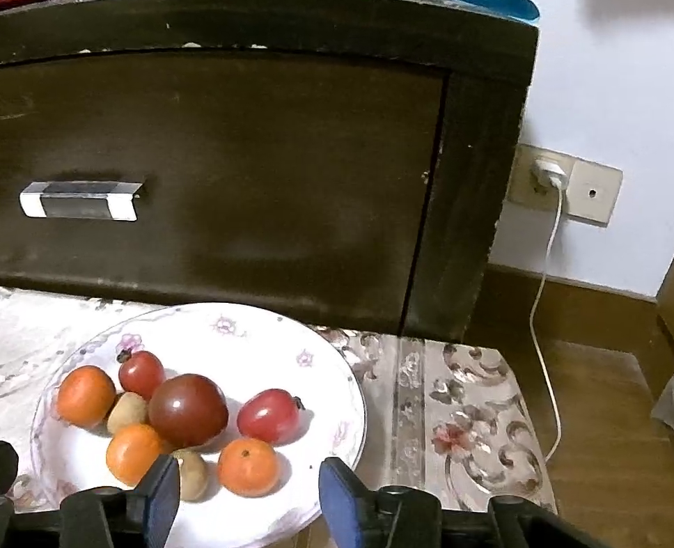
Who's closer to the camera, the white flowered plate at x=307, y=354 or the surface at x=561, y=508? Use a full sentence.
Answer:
Of the surface at x=561, y=508 and the white flowered plate at x=307, y=354, the one nearer the lens is the white flowered plate at x=307, y=354.
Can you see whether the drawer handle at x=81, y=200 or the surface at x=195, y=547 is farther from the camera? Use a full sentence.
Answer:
Seen from the camera, of the drawer handle at x=81, y=200 and the surface at x=195, y=547 the further one is the drawer handle at x=81, y=200.
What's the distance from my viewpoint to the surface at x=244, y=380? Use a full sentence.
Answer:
In this image, the depth of the surface at x=244, y=380 is roughly 0.310 meters.
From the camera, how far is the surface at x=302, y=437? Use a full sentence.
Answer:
In camera coordinates, the surface at x=302, y=437 has a depth of 0.276 meters.
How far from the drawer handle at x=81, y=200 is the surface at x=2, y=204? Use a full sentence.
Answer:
The actual distance between the surface at x=2, y=204 and the drawer handle at x=81, y=200 is close to 0.089 meters.
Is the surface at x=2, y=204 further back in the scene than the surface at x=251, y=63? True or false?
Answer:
true
